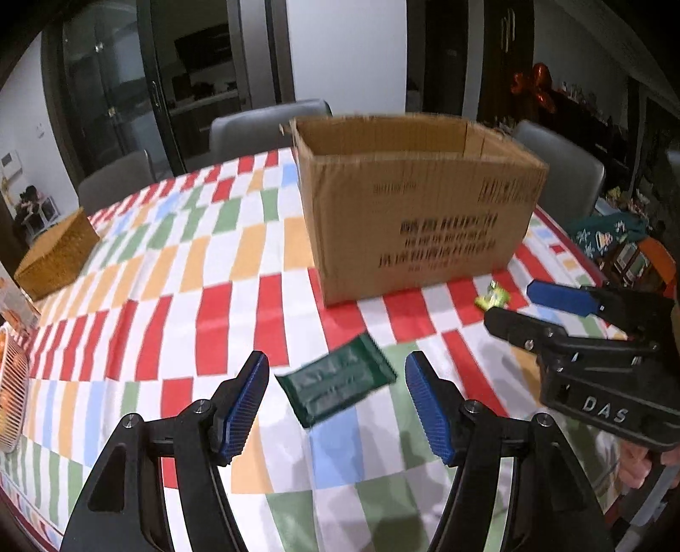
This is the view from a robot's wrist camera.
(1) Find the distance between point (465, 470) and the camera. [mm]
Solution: 50 mm
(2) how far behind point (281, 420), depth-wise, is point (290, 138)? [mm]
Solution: 461 mm
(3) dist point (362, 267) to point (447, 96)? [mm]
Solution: 3191 mm
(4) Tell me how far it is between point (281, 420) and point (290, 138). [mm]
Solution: 713 mm
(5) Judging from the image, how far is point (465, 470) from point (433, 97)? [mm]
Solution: 3633 mm
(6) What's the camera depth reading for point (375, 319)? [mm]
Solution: 251 mm
